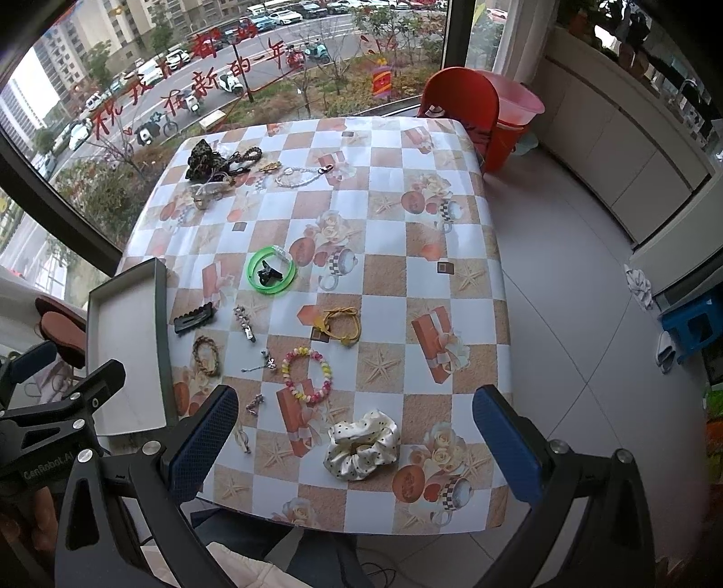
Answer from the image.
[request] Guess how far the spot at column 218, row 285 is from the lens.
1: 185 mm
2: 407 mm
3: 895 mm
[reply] 2
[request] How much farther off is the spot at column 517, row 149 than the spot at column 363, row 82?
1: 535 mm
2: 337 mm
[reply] 2
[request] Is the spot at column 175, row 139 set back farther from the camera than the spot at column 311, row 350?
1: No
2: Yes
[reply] 2
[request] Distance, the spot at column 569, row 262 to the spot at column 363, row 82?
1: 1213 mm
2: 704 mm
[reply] 1
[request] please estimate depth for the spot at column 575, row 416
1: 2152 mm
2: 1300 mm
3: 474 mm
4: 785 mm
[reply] 4
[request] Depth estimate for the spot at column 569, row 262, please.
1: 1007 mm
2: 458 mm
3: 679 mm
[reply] 1
